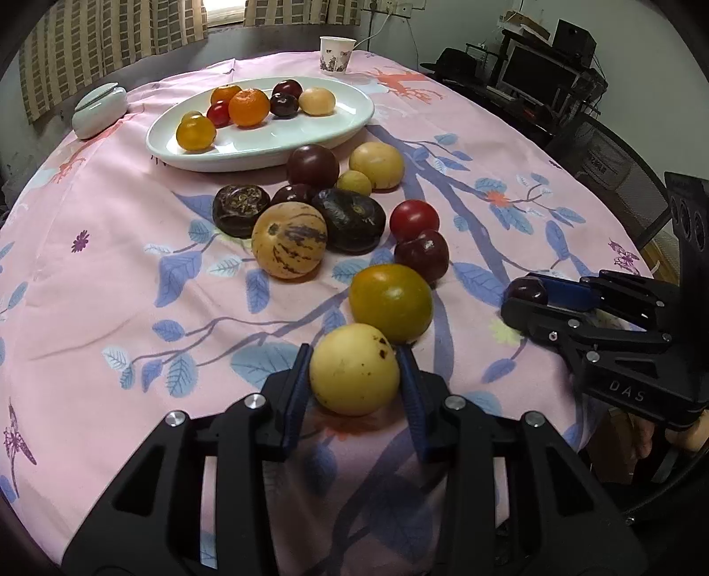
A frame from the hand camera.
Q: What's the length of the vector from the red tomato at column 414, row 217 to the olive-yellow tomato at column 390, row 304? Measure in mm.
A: 69 millimeters
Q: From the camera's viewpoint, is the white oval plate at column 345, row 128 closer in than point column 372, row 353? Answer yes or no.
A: no
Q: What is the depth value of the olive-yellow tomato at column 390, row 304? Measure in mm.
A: 119 millimeters
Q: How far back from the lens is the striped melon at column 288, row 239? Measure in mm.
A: 128 millimeters
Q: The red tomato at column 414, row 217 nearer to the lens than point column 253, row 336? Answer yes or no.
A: no
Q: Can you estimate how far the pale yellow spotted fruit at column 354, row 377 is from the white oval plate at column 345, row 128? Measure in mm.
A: 195 millimeters
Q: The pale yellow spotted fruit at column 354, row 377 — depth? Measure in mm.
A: 91 millimeters
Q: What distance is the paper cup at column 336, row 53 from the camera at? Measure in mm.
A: 386 millimeters
